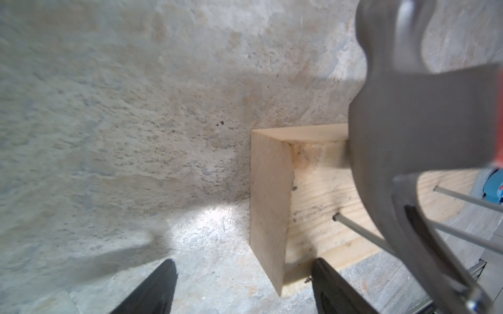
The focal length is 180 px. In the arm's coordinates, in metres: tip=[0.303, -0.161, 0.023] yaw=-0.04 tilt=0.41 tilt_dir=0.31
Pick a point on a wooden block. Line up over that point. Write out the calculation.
Wooden block: at (302, 184)
Going straight down, the gripper lands at: (234, 242)
Gap right in the picture ≈ 0.019 m
Gap up in the picture ≈ 0.048 m
Picture right, in the arm's axes = (cos(yaw), sin(yaw)) = (cos(-0.04), sin(-0.04)) = (0.999, -0.040)
Picture up, in the arm's axes = (-sin(yaw), cos(yaw)) = (0.040, 0.999)
Move = gap right × picture right + gap up × picture up = 0.019 × (0.999, -0.040) + 0.048 × (0.040, 0.999) = (0.021, 0.047) m
Goal = tip + move = (0.303, -0.161) + (0.021, 0.047) = (0.324, -0.114) m
Distance to move = √(0.021² + 0.047²) = 0.051 m
Lined up already (within 0.02 m)? 0.051 ≥ 0.02, so no
